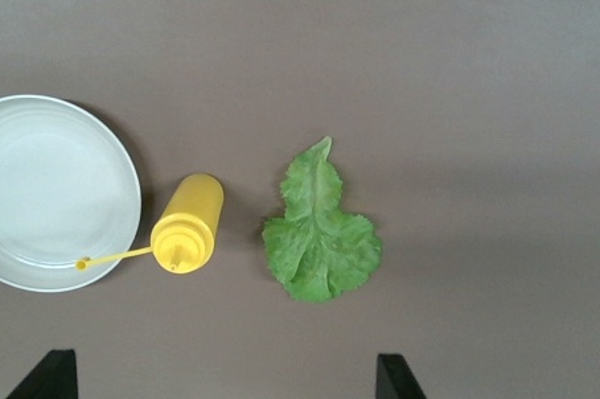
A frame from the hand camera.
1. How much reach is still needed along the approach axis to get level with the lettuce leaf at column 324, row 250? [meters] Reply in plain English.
Roughly 0.349 metres.
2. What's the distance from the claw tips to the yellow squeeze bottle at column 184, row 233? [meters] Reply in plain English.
My estimate: 0.217 metres.
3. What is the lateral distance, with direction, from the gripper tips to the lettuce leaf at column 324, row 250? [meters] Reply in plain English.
Close to 0.074 metres right.
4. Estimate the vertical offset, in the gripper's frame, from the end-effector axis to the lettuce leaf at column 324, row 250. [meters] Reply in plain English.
Shift 0.053 metres down.
